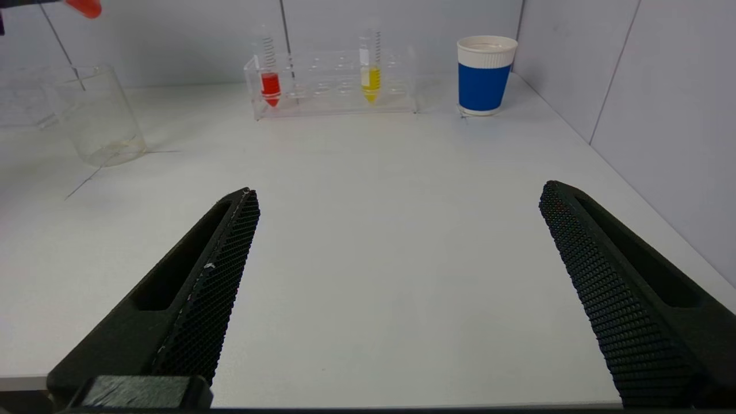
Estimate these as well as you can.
Operator: Verify: width of the blue-and-white cup > 2.8 centimeters?
Robot: Yes
Operator: How much length does the blue-and-white cup have? No need to be exact.
Robot: I make the blue-and-white cup about 11 centimeters.
Operator: Estimate the distance from the camera to the blue-and-white cup. No need to be exact.
Robot: 46 centimeters, roughly.
